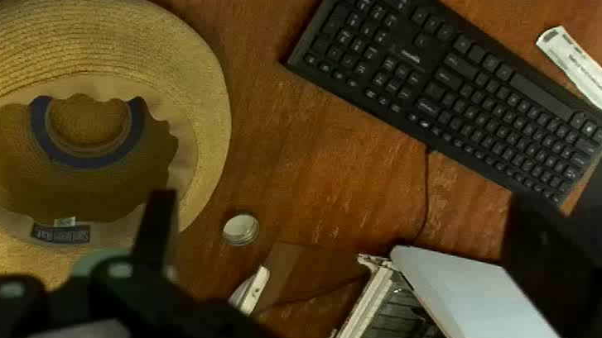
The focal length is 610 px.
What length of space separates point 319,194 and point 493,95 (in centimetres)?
23.2

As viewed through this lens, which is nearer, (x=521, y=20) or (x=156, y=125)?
(x=156, y=125)

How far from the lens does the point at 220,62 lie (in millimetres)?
615

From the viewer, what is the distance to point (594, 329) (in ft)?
0.33

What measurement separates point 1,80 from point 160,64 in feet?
0.43

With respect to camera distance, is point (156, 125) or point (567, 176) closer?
point (156, 125)

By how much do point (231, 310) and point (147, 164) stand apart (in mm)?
553

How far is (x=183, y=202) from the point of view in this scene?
0.57 meters

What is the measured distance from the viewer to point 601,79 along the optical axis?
79.0 centimetres

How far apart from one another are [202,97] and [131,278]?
444 mm

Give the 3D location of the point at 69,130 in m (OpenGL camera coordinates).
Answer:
(-0.235, 0.039, -0.590)

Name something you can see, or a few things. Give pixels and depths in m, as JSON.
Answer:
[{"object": "small round lid", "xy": [239, 230], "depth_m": 0.720}, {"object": "keyboard", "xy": [451, 79], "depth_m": 0.705}, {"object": "blue tape", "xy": [72, 160], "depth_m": 0.602}]

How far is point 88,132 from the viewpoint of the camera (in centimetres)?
59.8

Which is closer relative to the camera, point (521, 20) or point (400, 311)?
point (521, 20)

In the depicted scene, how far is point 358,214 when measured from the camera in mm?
770

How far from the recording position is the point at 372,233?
0.79 m

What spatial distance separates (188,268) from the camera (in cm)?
72.6

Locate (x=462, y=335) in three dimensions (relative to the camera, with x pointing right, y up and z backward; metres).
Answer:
(0.162, -0.170, -0.654)
